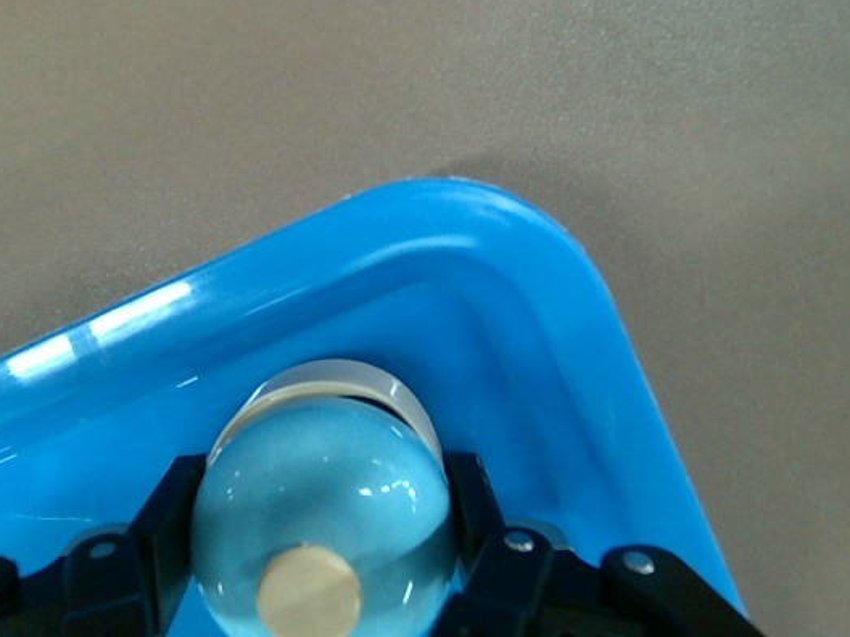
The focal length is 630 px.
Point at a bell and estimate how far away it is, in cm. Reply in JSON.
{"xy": [325, 501], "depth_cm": 11.9}
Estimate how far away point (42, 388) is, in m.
0.133
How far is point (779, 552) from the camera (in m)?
0.151
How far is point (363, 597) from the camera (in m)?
0.116
